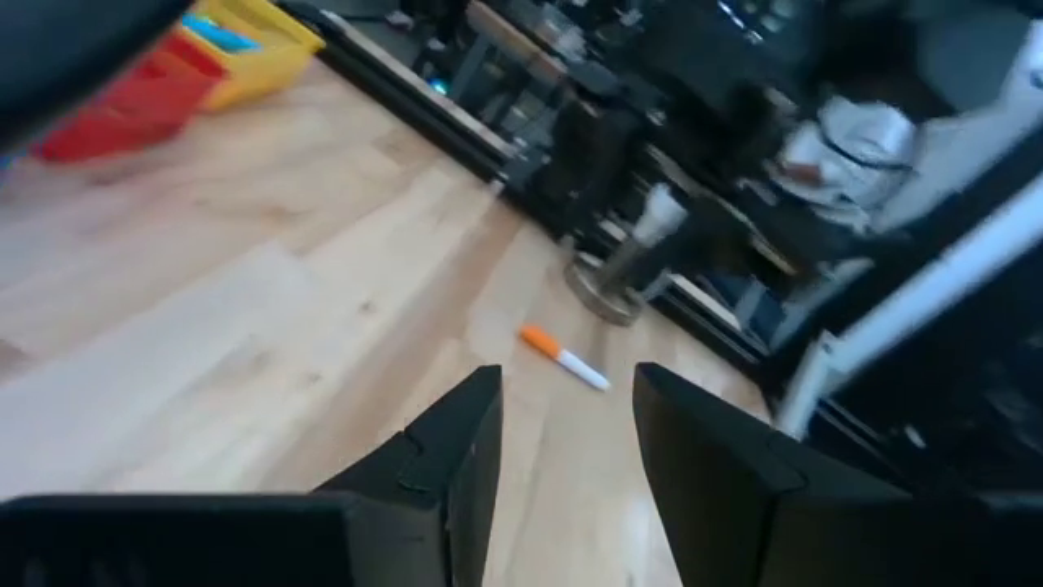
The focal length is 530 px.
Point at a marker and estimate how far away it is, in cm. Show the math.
Pixel: (541, 341)
Edges: (521, 328), (608, 386)
Span in pixels = sqrt((608 - 521)^2 + (386 - 328)^2) = 105 px
Physical span: about 8.8 cm
Distance = focal length * physical span / span in pixels = 530 * 8.8 / 105 = 44.4 cm
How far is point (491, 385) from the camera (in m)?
0.094
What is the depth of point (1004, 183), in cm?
52.2
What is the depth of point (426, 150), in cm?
59.0
